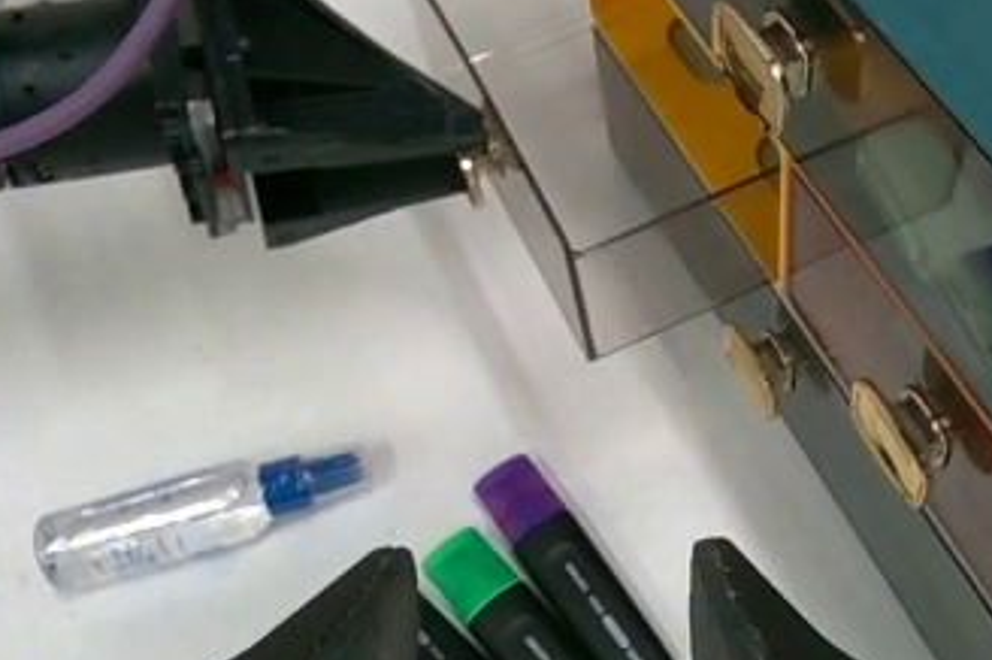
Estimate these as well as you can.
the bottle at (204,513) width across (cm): 3.2
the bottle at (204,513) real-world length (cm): 13.0
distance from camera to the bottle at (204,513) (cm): 46.8
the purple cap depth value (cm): 46.3
